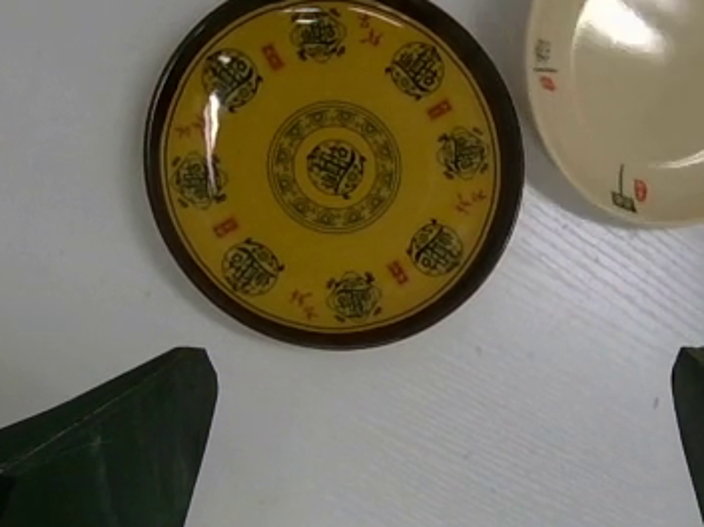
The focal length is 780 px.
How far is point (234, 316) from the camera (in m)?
0.30
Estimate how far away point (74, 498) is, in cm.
10.2
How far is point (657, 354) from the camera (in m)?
0.36
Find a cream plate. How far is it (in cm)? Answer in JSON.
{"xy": [675, 28], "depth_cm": 35.9}
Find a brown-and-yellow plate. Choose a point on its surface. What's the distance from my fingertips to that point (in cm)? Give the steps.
Where the fingertips would meet: pixel (438, 363), depth ≈ 14.9 cm
Brown-and-yellow plate: pixel (334, 138), depth ≈ 32.2 cm
Forward = object depth − fingertip depth = 32.2 − 14.9 = 17.3 cm
Right of the fingertips ≈ -5.0 cm
Down from the fingertips ≈ -7.4 cm
Distance = √(forward² + right² + down²) = √(17.3² + (-5.0)² + (-7.4)²) = 19.5 cm
